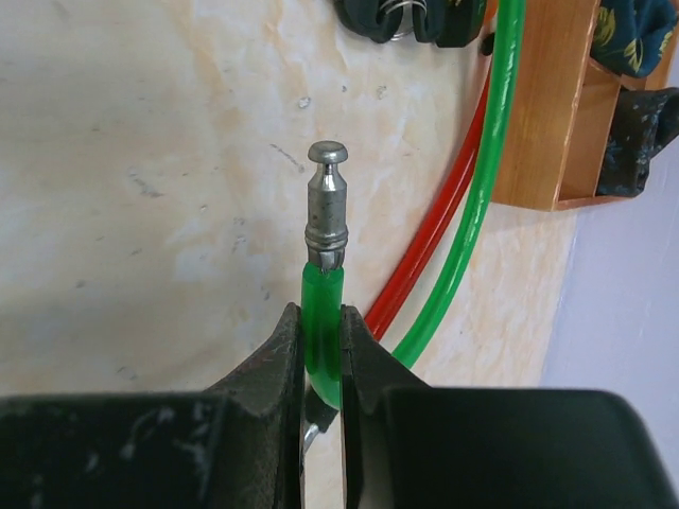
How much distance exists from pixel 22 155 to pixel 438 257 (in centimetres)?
21.5

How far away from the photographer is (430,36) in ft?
0.60

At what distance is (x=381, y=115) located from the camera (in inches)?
7.61

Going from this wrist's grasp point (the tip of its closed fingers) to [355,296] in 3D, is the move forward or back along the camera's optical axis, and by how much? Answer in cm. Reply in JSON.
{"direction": "forward", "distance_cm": 6.3}

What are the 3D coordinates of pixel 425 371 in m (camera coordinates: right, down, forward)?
(0.060, 0.079, 0.289)

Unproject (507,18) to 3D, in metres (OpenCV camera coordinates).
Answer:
(0.085, -0.122, 0.209)

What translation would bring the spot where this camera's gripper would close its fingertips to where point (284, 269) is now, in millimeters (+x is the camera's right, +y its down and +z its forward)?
(-19, -15, 25)

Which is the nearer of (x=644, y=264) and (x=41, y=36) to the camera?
(x=41, y=36)

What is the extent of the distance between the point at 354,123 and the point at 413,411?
0.16 meters

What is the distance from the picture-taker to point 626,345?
1.508 feet

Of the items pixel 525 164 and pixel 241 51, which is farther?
pixel 525 164

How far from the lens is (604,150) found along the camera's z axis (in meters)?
0.30

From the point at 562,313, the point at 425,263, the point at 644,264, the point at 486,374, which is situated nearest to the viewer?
the point at 425,263

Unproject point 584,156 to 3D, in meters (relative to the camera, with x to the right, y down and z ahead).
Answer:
(0.184, -0.077, 0.310)

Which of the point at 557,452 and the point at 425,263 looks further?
the point at 425,263

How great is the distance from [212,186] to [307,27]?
69 mm

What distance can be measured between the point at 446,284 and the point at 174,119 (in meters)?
0.17

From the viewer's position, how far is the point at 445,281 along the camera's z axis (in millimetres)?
235

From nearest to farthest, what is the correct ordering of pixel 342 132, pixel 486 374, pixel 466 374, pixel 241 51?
pixel 241 51 → pixel 342 132 → pixel 466 374 → pixel 486 374

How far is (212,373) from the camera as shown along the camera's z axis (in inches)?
6.30

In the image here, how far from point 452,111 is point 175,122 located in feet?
0.53

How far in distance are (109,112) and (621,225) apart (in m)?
0.50

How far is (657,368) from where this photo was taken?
17.41 inches

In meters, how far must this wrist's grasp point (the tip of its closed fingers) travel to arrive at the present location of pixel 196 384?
0.06

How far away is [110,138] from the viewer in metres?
0.12

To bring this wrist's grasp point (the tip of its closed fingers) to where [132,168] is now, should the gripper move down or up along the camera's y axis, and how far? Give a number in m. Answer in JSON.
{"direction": "up", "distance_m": 0.047}

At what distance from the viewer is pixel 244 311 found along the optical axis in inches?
6.45
